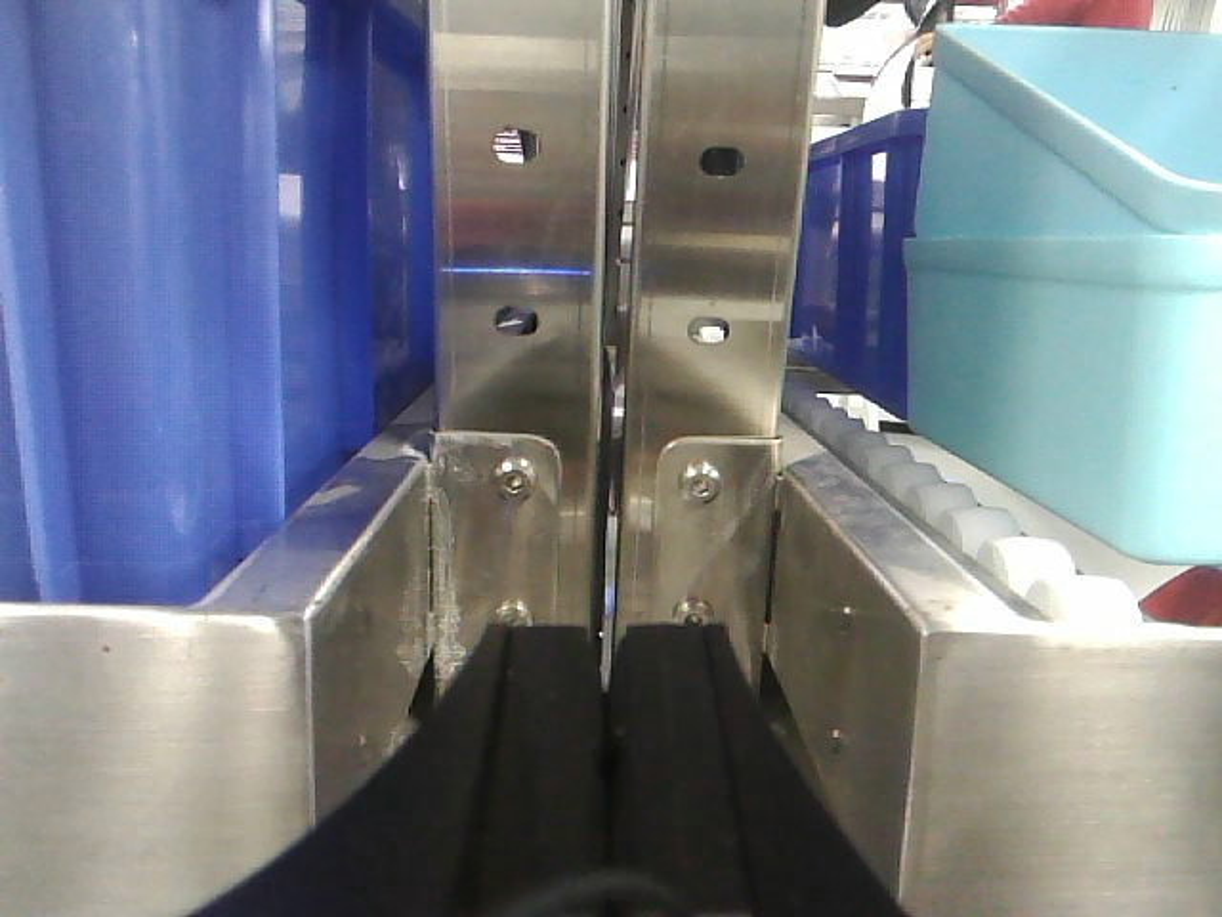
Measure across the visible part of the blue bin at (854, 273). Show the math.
Physical span ≈ 15.6 cm
Edges: (848, 383), (864, 124)
Span in pixels = √((864 − 848)² + (383 − 124)²) = 259 px
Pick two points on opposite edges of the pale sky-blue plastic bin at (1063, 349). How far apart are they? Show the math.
Physical span ≈ 9.6 cm
Edges: (1063, 237), (1063, 514)
Span in pixels = 514 − 237 = 277 px
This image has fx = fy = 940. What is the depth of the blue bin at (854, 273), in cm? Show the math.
Depth = focal length × physical span / span in pixels = 940 × 15.6 / 259 = 56.6 cm
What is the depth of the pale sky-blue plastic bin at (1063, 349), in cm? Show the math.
Depth = focal length × physical span / span in pixels = 940 × 9.6 / 277 = 32.6 cm
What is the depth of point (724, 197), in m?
0.256
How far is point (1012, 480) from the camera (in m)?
0.369
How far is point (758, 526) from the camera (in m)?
0.296
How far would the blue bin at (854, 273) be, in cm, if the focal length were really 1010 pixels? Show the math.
Depth = focal length × physical span / span in pixels = 1010 × 15.6 / 259 = 60.8 cm
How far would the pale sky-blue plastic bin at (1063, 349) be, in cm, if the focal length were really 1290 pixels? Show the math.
Depth = focal length × physical span / span in pixels = 1290 × 9.6 / 277 = 44.7 cm
